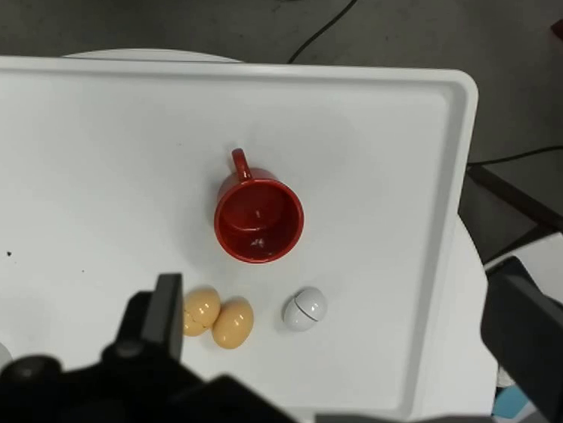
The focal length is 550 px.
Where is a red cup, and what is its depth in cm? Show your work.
Pixel: (258, 221)
Endpoints: (219, 189), (292, 247)
Size in the image = sqrt((292 - 219)**2 + (247 - 189)**2) = 93 px
Actual size ~ 9.9 cm
Distance from the camera = focal length * actual size / size in the image = 550 * 9.9 / 93 = 58.5 cm
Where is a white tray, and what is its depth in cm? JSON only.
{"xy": [49, 158], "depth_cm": 62.3}
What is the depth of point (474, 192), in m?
1.494
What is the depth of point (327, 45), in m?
1.388
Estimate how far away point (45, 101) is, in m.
0.604
